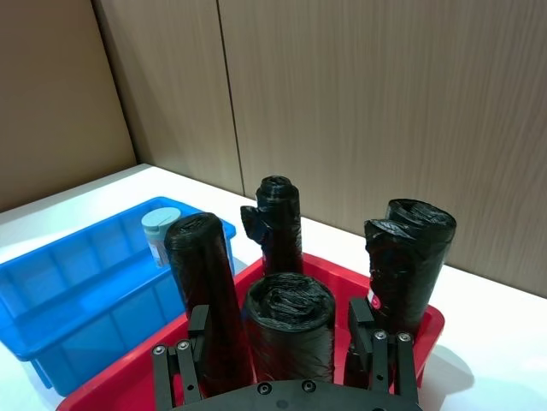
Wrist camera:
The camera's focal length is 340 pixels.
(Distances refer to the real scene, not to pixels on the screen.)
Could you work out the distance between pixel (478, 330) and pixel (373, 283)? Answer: Around 169 millimeters
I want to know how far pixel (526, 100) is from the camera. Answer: Around 312 millimeters
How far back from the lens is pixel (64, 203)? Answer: Around 718 millimeters
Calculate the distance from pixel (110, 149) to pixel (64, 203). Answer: Around 192 millimeters
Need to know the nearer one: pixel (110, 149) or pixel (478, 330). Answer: Pixel (478, 330)
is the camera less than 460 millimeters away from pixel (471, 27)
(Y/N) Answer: Y
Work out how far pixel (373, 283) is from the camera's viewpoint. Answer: Around 254 millimeters
